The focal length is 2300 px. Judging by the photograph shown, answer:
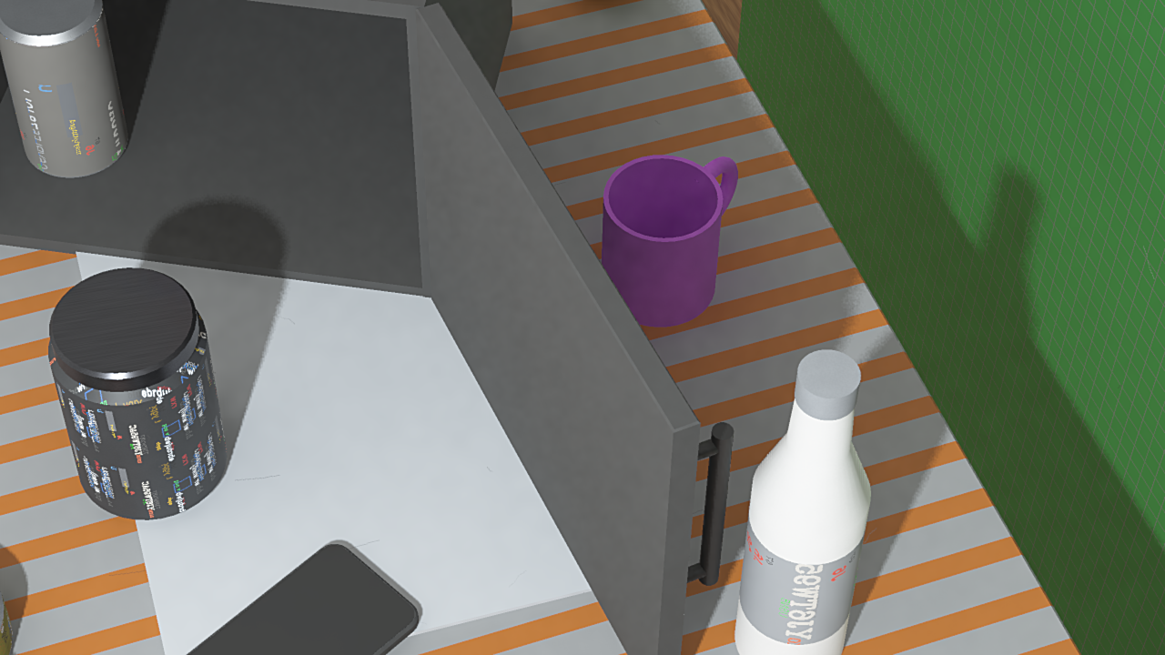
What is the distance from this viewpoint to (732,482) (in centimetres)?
133.7

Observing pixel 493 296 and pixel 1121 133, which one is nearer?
pixel 493 296

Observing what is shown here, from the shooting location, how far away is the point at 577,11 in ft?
5.23

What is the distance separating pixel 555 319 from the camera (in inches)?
46.34

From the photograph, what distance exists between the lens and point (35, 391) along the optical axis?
4.505 feet

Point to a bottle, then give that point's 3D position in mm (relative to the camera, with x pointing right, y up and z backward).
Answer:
(806,520), at (111, -96, -1140)

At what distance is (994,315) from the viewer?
1721 millimetres

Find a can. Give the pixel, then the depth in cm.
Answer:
(63, 85), 140.6 cm

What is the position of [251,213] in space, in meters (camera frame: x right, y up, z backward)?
(-0.209, 0.072, -1.455)

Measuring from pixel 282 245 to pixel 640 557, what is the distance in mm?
382

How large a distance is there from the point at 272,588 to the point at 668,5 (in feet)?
1.79

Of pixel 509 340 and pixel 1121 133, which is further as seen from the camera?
pixel 1121 133

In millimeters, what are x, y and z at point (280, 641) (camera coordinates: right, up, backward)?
(-164, -171, -1250)

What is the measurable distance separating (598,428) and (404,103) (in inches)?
16.69

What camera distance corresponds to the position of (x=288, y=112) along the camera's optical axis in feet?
4.96

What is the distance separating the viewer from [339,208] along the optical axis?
4.784 ft

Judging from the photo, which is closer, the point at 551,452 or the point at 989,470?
the point at 551,452

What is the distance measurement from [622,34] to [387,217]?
237 millimetres

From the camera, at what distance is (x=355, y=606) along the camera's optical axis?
126.6 cm
